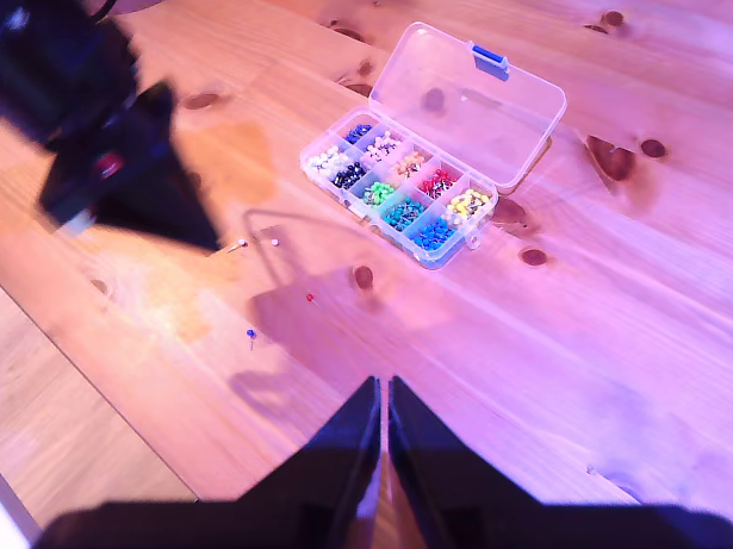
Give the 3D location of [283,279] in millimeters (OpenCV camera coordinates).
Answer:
(-53, 3, 341)

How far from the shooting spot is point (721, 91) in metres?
0.352

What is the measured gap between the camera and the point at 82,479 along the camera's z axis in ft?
0.982

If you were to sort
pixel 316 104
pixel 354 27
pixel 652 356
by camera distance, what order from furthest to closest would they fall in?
pixel 354 27, pixel 316 104, pixel 652 356

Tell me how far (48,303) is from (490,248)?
0.292 metres

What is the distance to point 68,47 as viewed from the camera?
214mm

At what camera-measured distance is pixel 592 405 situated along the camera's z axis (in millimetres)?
268

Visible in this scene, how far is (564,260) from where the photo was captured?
31.2 cm

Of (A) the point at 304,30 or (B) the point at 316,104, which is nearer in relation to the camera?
(B) the point at 316,104

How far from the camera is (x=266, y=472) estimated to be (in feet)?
0.927

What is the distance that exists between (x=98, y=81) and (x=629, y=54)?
34.5 centimetres

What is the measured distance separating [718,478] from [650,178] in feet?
0.574

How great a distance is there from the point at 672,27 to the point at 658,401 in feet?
0.921

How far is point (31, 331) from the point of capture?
1.169ft

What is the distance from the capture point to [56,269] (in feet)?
1.243

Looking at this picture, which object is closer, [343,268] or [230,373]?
[230,373]

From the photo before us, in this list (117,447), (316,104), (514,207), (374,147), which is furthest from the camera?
(316,104)

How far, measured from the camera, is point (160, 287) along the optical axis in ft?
1.166

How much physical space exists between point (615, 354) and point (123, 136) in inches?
10.04

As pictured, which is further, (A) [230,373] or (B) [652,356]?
(A) [230,373]

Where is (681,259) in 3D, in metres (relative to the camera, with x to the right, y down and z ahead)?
(0.175, -0.009, 0.299)

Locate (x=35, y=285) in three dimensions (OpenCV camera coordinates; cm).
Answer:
(-22.7, 0.7, 37.5)

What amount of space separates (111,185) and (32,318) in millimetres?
191
